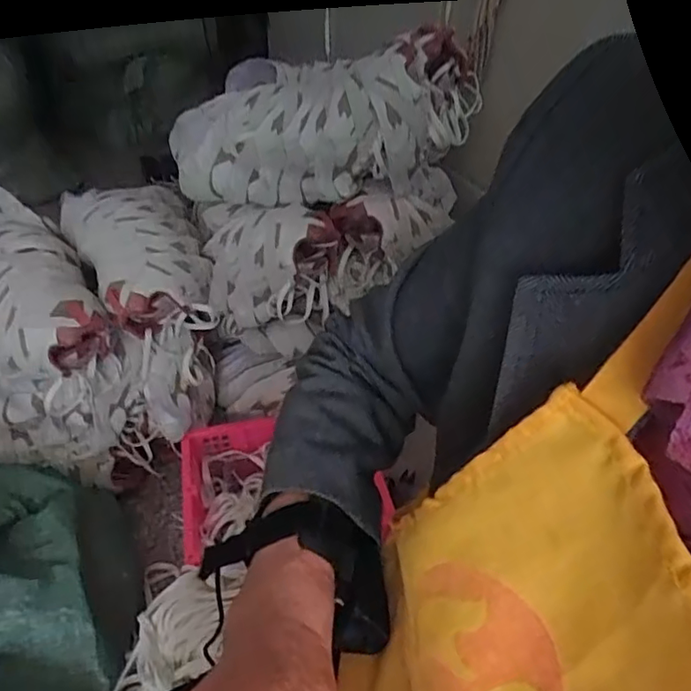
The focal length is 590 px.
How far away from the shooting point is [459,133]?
0.760m

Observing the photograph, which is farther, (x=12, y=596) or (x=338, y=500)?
(x=12, y=596)

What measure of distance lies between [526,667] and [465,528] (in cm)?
5.4

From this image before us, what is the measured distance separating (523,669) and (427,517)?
67 millimetres

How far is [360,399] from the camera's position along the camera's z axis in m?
0.383

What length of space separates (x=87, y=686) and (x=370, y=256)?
59.7 cm

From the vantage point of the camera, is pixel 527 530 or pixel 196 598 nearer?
pixel 527 530

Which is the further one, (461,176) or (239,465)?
(239,465)

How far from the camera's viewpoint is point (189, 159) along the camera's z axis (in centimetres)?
67.7

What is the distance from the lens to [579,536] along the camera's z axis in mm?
213

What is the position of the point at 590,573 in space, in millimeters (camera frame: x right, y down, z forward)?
(87, 81, 209)

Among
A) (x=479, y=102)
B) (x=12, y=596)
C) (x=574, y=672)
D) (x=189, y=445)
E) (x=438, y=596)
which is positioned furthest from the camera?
(x=189, y=445)

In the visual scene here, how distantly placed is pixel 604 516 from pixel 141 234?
2.102ft

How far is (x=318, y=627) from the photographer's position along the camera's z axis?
0.915ft

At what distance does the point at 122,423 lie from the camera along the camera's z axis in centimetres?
82.8

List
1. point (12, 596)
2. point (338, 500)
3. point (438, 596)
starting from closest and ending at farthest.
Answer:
point (438, 596), point (338, 500), point (12, 596)

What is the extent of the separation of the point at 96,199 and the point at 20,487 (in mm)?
375

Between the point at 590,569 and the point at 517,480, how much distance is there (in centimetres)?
3.9

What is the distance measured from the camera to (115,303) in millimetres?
717

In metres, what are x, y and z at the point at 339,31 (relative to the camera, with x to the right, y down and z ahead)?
(-0.009, -0.471, 0.877)

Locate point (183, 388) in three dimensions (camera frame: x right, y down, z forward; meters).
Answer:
(-0.240, 0.063, 0.869)

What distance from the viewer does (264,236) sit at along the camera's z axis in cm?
73.7

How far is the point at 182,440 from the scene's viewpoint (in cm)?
84.2
